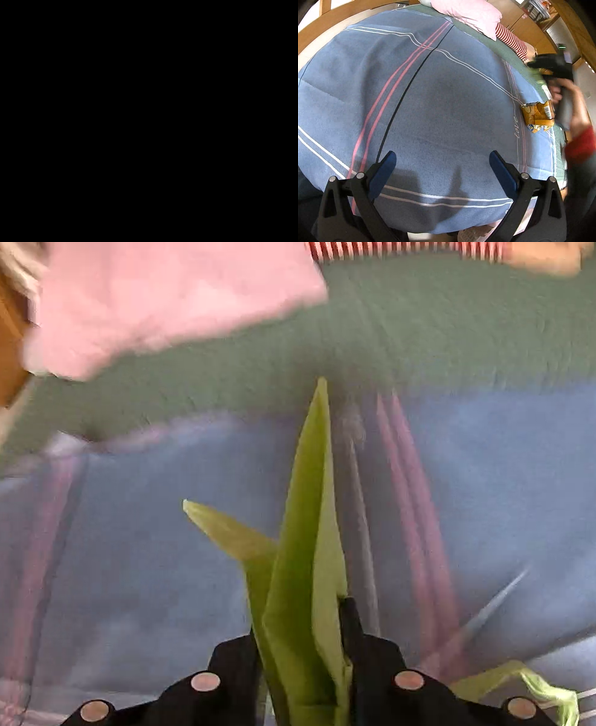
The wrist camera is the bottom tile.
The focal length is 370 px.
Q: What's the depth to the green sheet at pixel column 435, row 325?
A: approx. 0.400 m
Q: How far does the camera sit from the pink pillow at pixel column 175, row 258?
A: approx. 0.488 m
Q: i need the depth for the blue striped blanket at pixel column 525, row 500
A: approx. 0.228 m
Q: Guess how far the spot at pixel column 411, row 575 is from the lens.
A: approx. 0.218 m
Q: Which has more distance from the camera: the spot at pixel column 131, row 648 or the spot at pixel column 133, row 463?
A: the spot at pixel column 133, row 463
